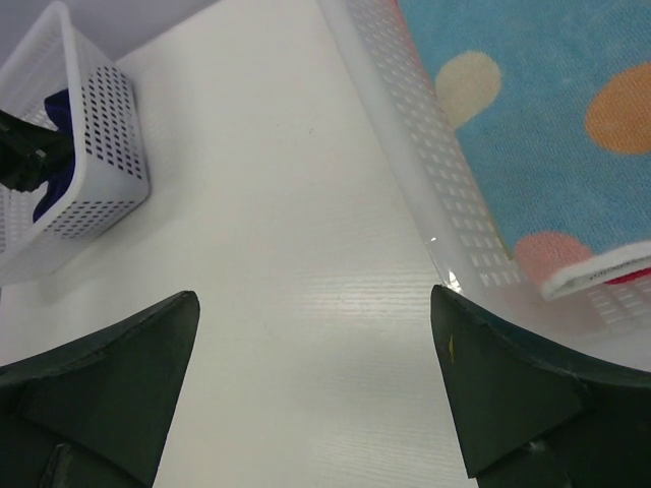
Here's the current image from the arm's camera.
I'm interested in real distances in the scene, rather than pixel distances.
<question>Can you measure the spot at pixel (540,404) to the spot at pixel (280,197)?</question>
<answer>~0.323m.</answer>
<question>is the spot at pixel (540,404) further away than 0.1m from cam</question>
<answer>No.</answer>
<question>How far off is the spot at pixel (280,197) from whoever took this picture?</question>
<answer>~0.376m.</answer>
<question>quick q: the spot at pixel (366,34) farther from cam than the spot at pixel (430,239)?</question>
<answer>Yes.</answer>
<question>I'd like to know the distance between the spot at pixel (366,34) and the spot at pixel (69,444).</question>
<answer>~0.240m.</answer>
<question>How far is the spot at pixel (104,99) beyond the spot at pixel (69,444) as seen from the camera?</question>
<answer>~0.373m.</answer>
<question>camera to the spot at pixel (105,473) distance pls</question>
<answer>~0.087m.</answer>
